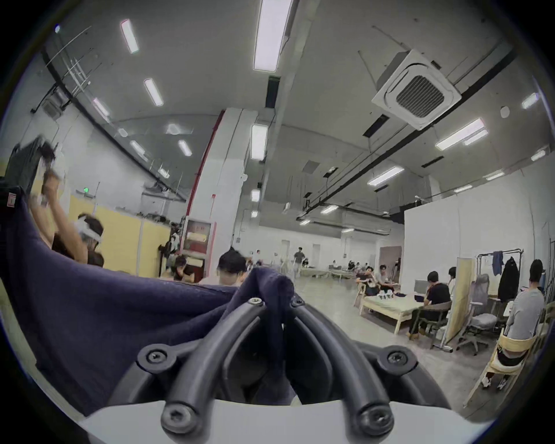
- Looking at this photo, what's the depth of the surface at (x=267, y=210)? Answer in feet.
- 30.2 feet
- Compared with the surface at (x=201, y=173), is the surface at (x=333, y=262) farther from the camera?
- yes
- How far are the surface at (x=173, y=155) and the surface at (x=333, y=262) from each other? Answer in feet.
- 35.1 feet
- What is the direct line distance between the surface at (x=201, y=173) and the surface at (x=220, y=211)? Answer in feet.
- 3.7 feet
- I want to know how far the surface at (x=220, y=211) is from the camera. Answer in feet.
- 12.2 feet
- The surface at (x=150, y=187) is how far from the surface at (x=259, y=102)? Answer in feet.
- 23.0 feet
- Need depth of the surface at (x=150, y=187) from the camera. Answer in feet.
- 22.4 feet
